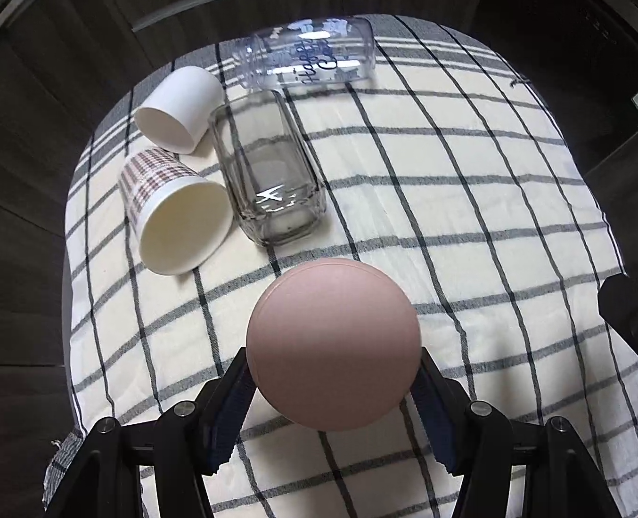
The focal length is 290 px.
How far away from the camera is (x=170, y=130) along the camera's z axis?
205 mm

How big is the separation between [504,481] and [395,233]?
7.27 inches

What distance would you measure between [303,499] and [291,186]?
213 millimetres

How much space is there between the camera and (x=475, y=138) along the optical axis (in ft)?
0.76

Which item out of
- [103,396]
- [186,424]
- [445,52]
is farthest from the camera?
[445,52]

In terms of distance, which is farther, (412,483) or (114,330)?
(114,330)

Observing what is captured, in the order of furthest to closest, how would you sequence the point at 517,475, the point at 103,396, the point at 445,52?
the point at 445,52 > the point at 103,396 > the point at 517,475

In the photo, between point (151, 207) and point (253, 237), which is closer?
point (151, 207)

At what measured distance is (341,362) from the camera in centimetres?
8.5

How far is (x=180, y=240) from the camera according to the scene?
0.593ft

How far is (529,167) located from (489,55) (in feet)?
0.65

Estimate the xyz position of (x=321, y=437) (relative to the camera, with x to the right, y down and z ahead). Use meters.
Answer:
(0.001, 0.121, 0.171)

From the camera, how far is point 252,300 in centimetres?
20.1

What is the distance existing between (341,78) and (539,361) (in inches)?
11.70

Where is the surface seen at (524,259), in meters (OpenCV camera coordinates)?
(0.171, -0.003, 0.198)

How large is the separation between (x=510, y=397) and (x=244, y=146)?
10.22 inches

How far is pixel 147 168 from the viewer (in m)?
0.17

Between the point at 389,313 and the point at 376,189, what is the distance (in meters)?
0.15

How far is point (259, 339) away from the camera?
0.09 metres

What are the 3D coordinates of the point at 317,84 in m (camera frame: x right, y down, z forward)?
(-0.003, -0.164, 0.235)

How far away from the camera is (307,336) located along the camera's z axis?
0.286ft

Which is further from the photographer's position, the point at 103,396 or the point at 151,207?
the point at 103,396

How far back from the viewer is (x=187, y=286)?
0.21 m
